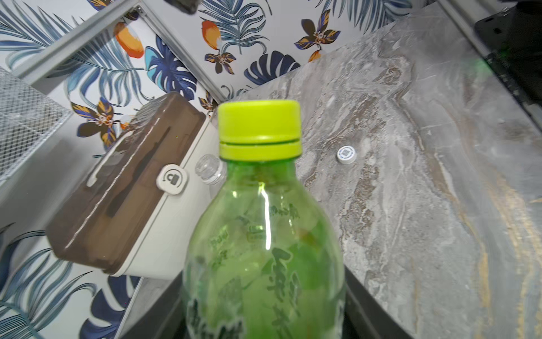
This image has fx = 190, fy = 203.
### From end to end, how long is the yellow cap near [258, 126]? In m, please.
My estimate is 0.029 meters.

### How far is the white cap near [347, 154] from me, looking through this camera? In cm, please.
I'd estimate 34.3 centimeters.

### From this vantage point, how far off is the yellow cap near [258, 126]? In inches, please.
2.4 inches, roughly.

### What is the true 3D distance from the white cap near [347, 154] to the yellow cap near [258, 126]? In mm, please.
319 millimeters or so.

